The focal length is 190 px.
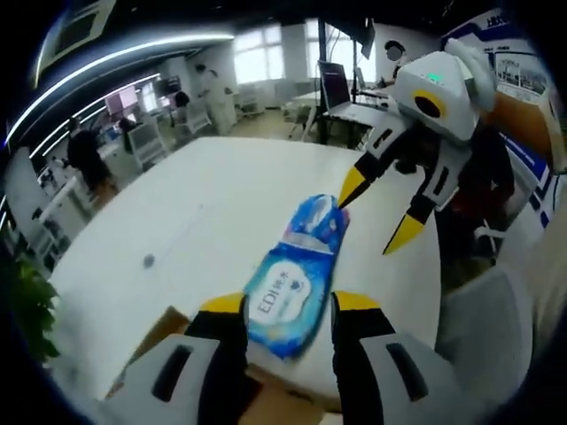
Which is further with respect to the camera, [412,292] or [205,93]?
[205,93]

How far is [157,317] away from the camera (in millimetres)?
242

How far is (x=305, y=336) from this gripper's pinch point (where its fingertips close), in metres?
0.143

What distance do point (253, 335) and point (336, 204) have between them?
0.900 feet

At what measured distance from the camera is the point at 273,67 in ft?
12.109

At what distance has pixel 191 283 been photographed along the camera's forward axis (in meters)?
0.304

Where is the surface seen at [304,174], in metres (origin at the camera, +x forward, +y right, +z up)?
(0.554, 0.041, 0.109)

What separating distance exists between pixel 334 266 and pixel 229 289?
7.51 inches

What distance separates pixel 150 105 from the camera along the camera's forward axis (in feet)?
10.453

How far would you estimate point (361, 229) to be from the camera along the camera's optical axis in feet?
1.240

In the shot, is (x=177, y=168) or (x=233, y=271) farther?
(x=177, y=168)

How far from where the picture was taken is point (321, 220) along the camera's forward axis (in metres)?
0.330

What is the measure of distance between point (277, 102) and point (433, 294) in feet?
16.240

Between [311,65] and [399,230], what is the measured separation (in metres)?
4.813

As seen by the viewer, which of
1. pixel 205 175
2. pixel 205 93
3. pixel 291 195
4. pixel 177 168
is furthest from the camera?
pixel 205 93

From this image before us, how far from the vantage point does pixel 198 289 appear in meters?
0.294

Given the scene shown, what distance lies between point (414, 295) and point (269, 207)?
14.53 inches

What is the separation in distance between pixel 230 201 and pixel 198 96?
3107 millimetres

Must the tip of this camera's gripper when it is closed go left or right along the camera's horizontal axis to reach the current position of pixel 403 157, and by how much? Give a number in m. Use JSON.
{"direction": "right", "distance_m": 0.121}

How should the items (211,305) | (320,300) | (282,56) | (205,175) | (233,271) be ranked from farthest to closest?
(282,56) → (205,175) → (233,271) → (320,300) → (211,305)

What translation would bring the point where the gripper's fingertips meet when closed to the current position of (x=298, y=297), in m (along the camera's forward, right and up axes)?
(0.123, 0.013, -0.072)

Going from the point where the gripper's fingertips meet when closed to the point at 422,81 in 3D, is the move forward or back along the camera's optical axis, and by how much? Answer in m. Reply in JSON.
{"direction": "back", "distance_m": 0.043}

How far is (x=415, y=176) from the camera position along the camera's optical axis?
52.2cm

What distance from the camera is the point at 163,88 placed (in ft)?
7.194

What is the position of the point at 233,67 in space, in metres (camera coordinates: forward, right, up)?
(3.836, -1.559, 3.920)

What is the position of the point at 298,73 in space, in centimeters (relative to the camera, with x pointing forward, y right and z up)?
(365.6, 18.5, 332.7)

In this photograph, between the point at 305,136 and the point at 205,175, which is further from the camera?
the point at 305,136
